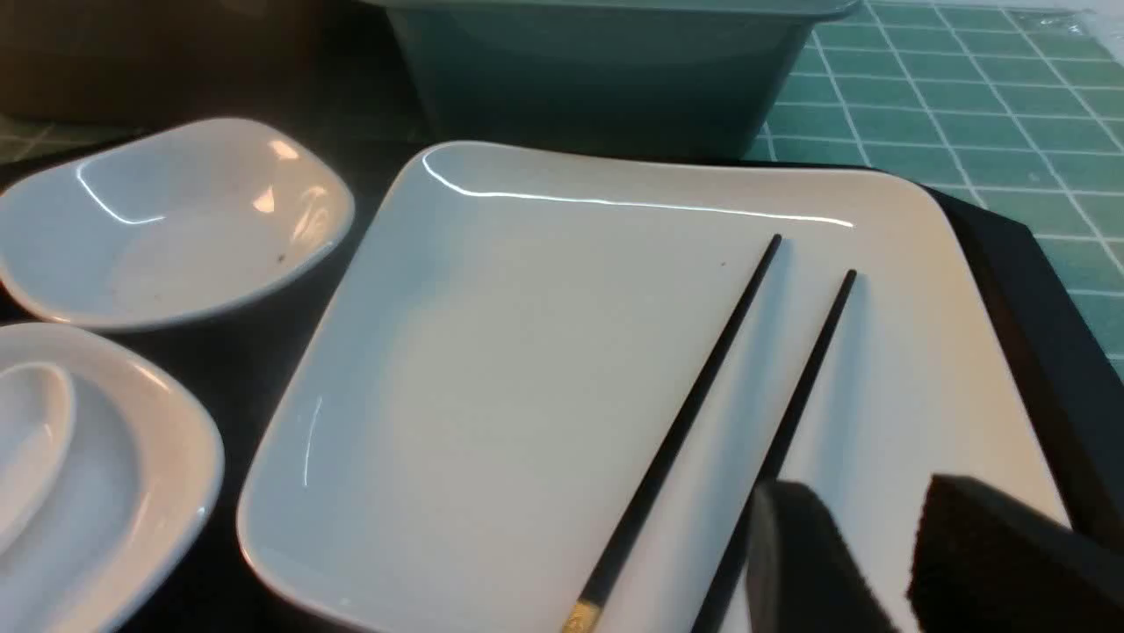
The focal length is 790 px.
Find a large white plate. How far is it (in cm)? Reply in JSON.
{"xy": [544, 282], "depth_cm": 32.2}
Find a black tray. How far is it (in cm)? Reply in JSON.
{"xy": [232, 354], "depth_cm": 29.0}
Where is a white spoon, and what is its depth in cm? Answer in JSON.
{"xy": [37, 388], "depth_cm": 25.0}
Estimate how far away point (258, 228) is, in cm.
34.4
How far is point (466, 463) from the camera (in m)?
0.26
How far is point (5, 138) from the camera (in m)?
0.41
